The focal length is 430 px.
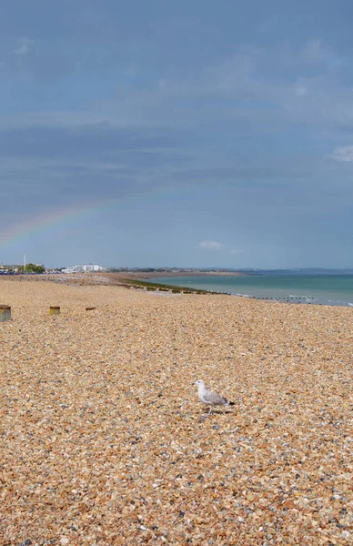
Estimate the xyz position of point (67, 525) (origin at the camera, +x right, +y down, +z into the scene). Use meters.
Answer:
(-1.32, 3.06, 5.17)

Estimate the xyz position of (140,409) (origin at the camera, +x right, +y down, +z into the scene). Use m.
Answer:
(-0.72, 2.76, 8.61)

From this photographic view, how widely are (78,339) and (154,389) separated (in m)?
6.12

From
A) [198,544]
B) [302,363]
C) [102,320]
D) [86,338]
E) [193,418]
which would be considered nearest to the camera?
[198,544]

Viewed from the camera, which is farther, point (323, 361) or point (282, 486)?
point (323, 361)

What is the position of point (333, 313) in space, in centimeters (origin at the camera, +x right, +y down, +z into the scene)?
(796, 205, 2167)

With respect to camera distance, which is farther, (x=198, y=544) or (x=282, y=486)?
(x=282, y=486)

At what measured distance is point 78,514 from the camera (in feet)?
17.6

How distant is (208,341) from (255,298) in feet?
135

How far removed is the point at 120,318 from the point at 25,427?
37.6ft

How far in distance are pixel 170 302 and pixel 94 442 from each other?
1988 cm

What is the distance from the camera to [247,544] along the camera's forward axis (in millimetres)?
4789

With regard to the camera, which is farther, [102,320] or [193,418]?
[102,320]

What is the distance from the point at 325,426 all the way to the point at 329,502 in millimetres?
2330

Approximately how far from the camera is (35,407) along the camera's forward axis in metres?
8.68

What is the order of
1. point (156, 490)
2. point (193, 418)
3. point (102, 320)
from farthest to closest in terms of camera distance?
1. point (102, 320)
2. point (193, 418)
3. point (156, 490)

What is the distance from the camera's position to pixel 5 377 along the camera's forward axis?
1060cm

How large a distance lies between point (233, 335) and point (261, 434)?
27.8 feet

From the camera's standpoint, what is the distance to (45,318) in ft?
63.7

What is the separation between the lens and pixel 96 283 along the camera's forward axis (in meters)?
76.1

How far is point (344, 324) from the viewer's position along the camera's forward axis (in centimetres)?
1850

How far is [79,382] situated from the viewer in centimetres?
1034

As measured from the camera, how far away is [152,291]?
2336 inches
